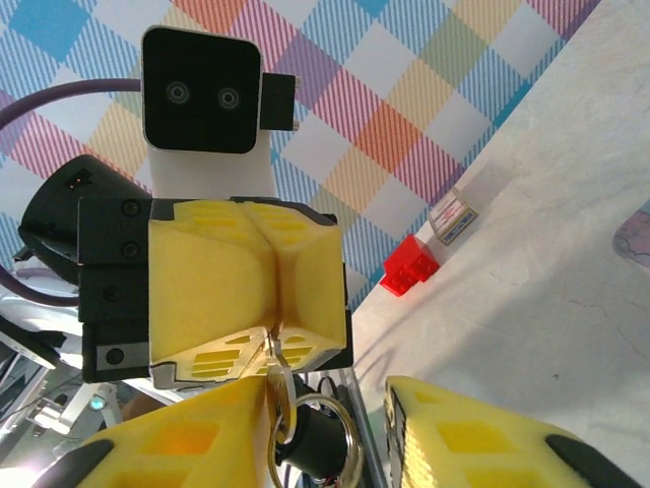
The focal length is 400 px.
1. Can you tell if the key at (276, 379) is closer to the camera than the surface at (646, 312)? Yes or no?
Yes
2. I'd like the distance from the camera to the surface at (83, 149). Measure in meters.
About 0.640 meters
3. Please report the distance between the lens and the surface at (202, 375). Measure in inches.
About 4.1 inches
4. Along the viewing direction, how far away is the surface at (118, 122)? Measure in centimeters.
About 63.4 centimeters
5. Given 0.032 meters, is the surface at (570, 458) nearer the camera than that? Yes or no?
No
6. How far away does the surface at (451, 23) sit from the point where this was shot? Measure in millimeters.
About 642 millimeters
